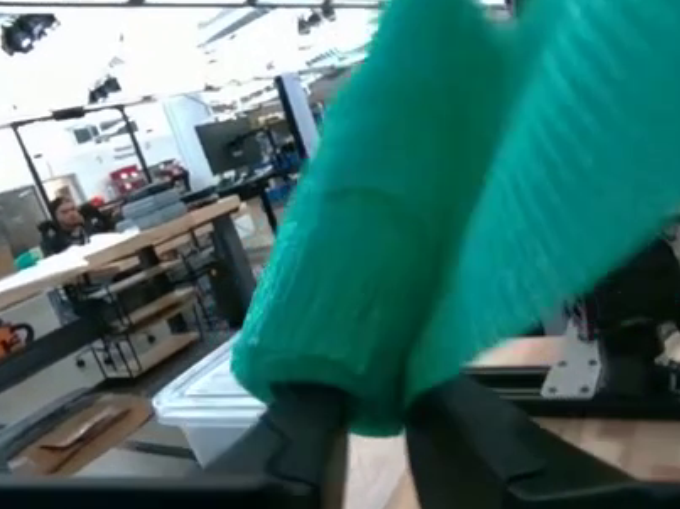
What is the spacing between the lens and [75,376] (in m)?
2.498

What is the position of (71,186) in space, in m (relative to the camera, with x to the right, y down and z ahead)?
(-2.205, -0.558, 4.441)

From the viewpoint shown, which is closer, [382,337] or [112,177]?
[382,337]

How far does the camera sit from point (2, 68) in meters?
4.159

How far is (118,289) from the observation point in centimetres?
254.0

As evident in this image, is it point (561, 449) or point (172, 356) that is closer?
point (561, 449)

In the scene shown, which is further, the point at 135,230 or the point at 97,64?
the point at 97,64

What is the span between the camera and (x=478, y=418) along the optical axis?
0.238ft

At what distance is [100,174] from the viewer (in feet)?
14.911

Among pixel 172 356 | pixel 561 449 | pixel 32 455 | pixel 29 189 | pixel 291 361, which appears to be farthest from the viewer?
pixel 29 189

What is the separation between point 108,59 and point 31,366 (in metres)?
3.200

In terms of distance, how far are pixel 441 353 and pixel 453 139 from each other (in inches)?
1.52

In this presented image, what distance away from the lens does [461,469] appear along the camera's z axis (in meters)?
0.071

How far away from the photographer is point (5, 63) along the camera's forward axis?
4168 millimetres

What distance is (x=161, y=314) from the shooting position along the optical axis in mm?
2591

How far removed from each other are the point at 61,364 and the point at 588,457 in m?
2.860

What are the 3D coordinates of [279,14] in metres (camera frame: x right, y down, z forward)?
(-0.565, -2.216, 5.113)

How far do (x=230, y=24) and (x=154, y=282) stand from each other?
316.2 cm

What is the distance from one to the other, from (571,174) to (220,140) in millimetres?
4588

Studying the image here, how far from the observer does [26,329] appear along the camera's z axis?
8.016 ft

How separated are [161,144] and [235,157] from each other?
2.497ft

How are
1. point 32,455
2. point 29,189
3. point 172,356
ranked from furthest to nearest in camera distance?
point 29,189 > point 172,356 > point 32,455

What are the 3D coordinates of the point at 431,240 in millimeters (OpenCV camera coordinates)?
(16, -2, 99)
